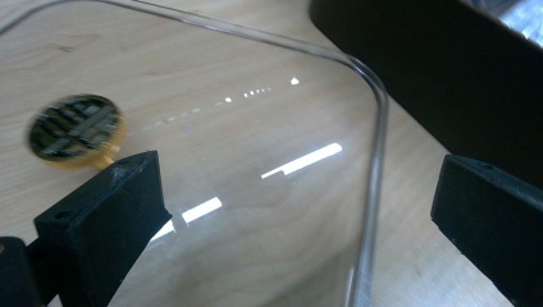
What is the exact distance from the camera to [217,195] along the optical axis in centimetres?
13.0

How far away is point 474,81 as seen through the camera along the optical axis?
0.127m

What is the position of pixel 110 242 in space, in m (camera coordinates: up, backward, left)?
(-0.021, -0.065, 0.038)

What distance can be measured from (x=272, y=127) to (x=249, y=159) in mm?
24

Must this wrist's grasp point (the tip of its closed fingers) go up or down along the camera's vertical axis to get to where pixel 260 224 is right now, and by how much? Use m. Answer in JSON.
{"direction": "down", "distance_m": 0.024}

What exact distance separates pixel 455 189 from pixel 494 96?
77 millimetres

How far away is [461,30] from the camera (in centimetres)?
12.4

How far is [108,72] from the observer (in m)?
0.168

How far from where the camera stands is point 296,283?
112 millimetres

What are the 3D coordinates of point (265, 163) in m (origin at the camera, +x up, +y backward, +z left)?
(-0.005, -0.141, 0.003)

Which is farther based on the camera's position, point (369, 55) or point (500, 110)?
point (369, 55)

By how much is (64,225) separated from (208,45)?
16.0cm

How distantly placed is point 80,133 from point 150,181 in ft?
0.156

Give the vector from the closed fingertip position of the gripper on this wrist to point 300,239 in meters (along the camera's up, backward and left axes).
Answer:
(-0.030, -0.008, -0.003)

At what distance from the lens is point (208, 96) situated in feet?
0.533

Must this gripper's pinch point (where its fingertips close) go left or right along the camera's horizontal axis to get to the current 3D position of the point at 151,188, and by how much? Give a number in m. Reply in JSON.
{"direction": "left", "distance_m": 0.044}

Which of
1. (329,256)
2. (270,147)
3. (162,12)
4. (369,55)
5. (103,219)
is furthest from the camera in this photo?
(162,12)

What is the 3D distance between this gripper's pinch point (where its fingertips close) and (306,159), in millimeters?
32

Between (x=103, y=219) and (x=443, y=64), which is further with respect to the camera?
(x=443, y=64)

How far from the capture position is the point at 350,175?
0.140 m

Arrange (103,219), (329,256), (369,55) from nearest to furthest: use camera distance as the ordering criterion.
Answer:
(103,219) → (329,256) → (369,55)

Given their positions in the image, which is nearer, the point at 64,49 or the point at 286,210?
the point at 286,210

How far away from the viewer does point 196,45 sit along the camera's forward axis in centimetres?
18.7

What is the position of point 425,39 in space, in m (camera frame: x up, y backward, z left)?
(0.058, -0.139, -0.078)

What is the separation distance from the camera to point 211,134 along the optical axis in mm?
148

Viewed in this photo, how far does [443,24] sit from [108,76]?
0.183 metres
